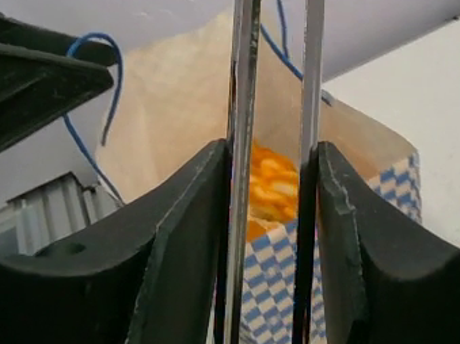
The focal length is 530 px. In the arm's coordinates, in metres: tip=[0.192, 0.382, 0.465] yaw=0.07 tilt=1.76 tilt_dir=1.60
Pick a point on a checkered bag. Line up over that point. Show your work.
Checkered bag: pixel (177, 77)
Where the gripper would land: below the picture
Error right in the picture ~ -0.148 m
Error up in the picture ~ 0.323 m
Picture right, in the arm's axes = (cos(yaw), sin(yaw)) = (cos(0.07), sin(0.07)) = (0.998, 0.070)
Picture up, in the arm's axes = (-sin(yaw), cos(yaw)) = (-0.070, 0.998)
Move = error right * picture right + error up * picture up = -0.148 * (0.998, 0.070) + 0.323 * (-0.070, 0.998) = (-0.170, 0.312) m
New position = tip + move = (0.192, 0.382) + (-0.170, 0.312) = (0.022, 0.694) m
Length of the move = sqrt((-0.170)**2 + 0.312**2) = 0.355 m
Already lined up (within 0.02 m)? 0.355 >= 0.02, so no
